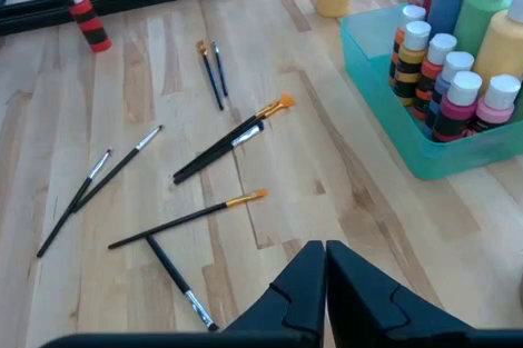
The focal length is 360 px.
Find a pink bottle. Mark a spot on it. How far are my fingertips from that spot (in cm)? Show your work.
Where the fingertips would meet: at (331, 260), depth ≈ 10.9 cm
Pink bottle: at (459, 105), depth ≈ 34.7 cm
Ahead = object depth - fingertip depth = 34.7 - 10.9 = 23.8 cm
Right of the fingertips ≈ 14.7 cm
Down from the fingertips ≈ -10.9 cm
Distance = sqrt(ahead^2 + right^2 + down^2) = sqrt(23.8^2 + 14.7^2 + (-10.9)^2) = 30.0 cm
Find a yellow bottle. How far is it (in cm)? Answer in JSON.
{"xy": [517, 28], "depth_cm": 31.6}
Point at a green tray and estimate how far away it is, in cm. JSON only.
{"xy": [434, 159], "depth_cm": 35.9}
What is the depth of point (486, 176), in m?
0.393
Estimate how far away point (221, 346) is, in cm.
3.4
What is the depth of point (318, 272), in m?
0.081
